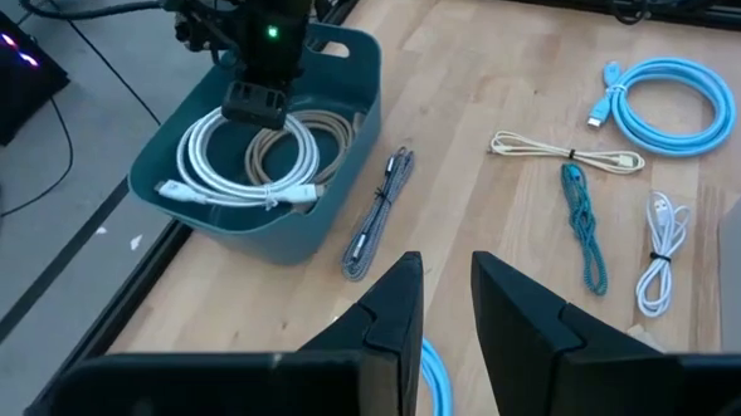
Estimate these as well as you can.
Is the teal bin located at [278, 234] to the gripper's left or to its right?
The teal bin located at [278, 234] is positioned to the gripper's left.

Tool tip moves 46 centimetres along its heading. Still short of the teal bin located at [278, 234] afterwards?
no

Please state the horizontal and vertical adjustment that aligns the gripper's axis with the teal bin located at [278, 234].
To line the gripper up with the teal bin located at [278, 234] in its own frame, it should move 12.7 centimetres to the left and 10.5 centimetres down.

